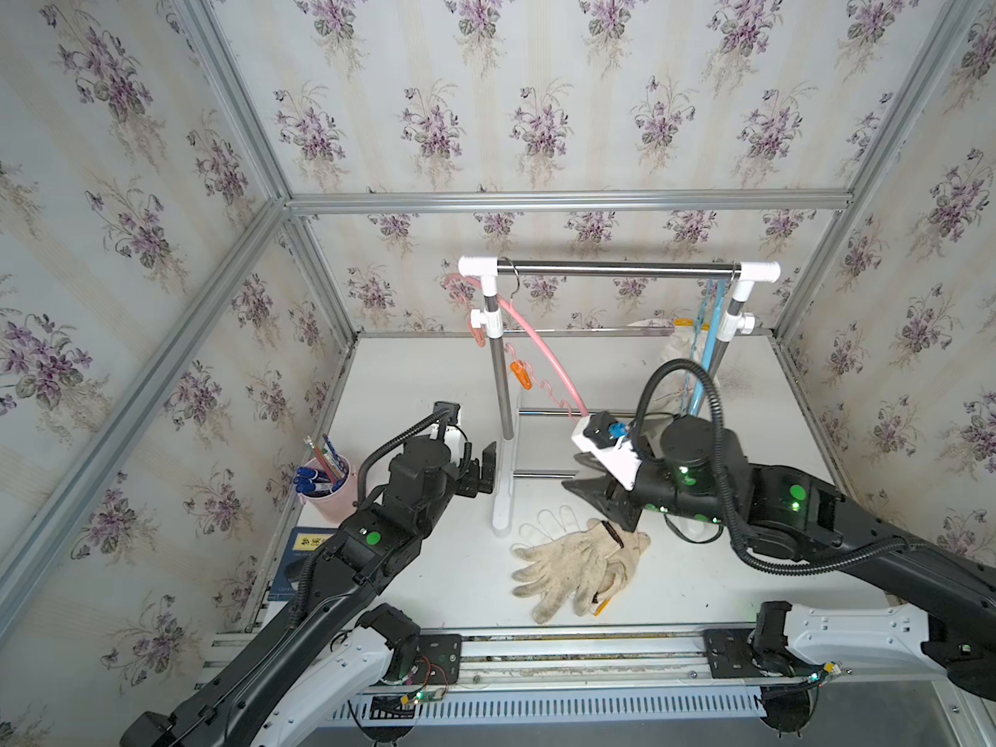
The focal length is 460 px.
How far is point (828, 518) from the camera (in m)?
0.427
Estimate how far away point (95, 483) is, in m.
0.535
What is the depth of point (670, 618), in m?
0.792
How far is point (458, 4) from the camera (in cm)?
74.0
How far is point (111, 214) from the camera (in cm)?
60.3
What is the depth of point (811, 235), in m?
1.059
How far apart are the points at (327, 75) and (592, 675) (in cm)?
111.5
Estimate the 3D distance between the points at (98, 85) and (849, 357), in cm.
137.0
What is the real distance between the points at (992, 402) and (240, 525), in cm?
129.5
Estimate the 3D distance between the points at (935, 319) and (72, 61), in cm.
132.1
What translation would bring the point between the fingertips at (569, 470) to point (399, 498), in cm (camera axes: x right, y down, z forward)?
-20.2, 2.0, -6.1
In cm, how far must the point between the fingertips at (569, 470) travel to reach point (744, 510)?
22.4
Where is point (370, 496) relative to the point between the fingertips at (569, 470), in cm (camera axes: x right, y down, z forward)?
-24.7, 2.5, -3.5
